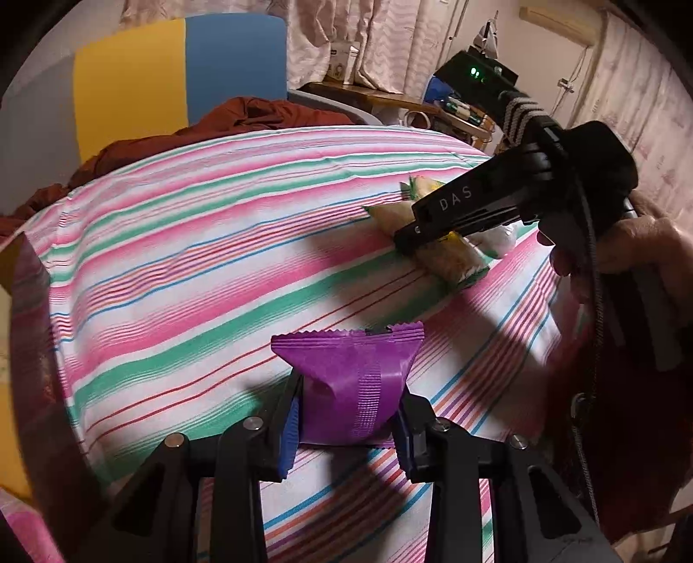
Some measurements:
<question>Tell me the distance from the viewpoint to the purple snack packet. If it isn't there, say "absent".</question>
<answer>0.088 m.</answer>
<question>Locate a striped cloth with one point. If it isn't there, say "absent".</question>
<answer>(195, 242)</answer>
